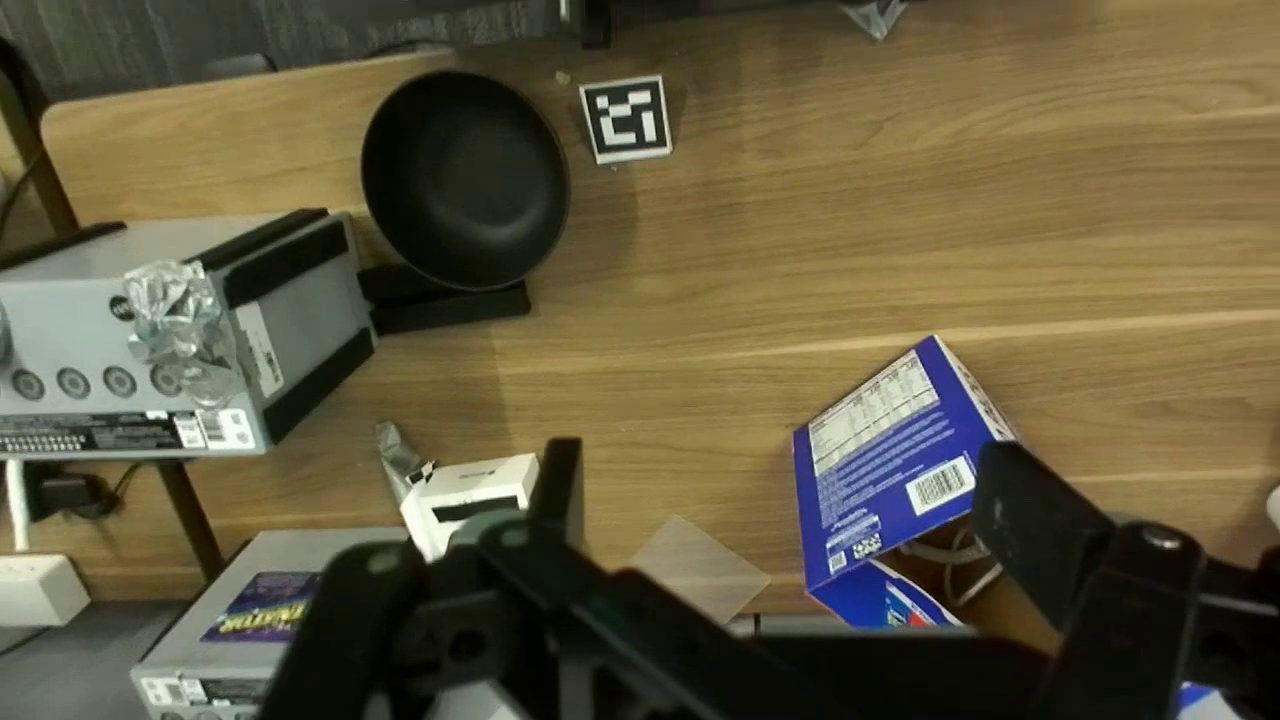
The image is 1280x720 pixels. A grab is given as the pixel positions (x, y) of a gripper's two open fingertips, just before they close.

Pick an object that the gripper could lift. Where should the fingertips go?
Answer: [[618, 68], [651, 165]]

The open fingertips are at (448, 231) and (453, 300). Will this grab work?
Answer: Yes

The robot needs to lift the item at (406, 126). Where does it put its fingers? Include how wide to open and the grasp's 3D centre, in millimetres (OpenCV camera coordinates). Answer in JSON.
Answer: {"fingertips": [[484, 111], [490, 56]], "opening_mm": 43, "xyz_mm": [-128, -228, 597]}

